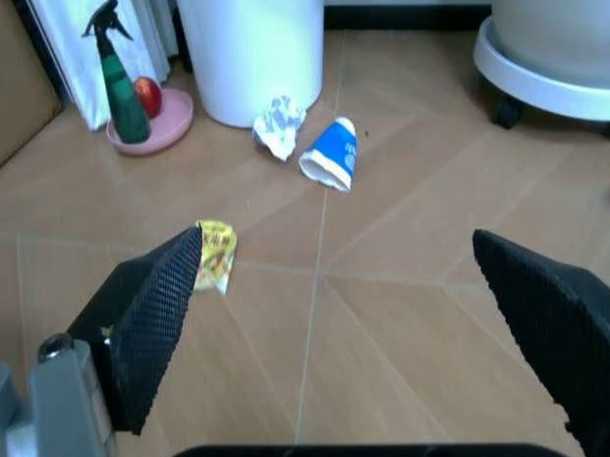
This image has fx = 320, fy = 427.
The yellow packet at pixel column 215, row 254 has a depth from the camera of 57.0 centimeters.
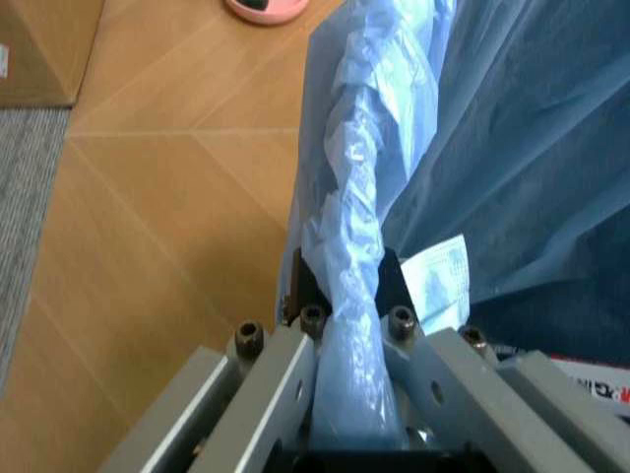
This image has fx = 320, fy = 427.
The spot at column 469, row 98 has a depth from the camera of 16.7 centimeters.
